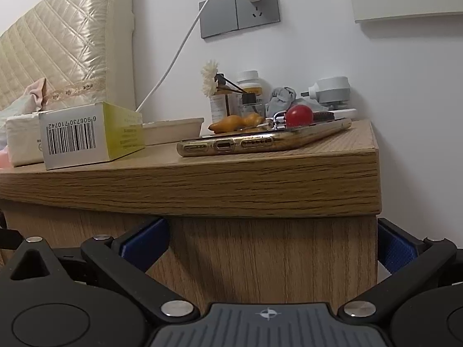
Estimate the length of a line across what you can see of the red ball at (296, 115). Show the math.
True size ≈ 3.4 cm
Endpoints: (284, 117), (313, 113)
Size in pixels = √((313 − 284)² + (117 − 113)²) = 29 px
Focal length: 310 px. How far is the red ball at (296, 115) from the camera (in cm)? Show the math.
Distance = focal length × true size / size in pixels = 310 × 3.4 / 29 = 36.3 cm
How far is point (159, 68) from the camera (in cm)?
66.9
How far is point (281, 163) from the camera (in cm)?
12.1
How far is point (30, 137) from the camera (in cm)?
27.8
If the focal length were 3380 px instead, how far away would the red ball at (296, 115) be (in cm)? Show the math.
Distance = focal length × true size / size in pixels = 3380 × 3.4 / 29 = 396.3 cm
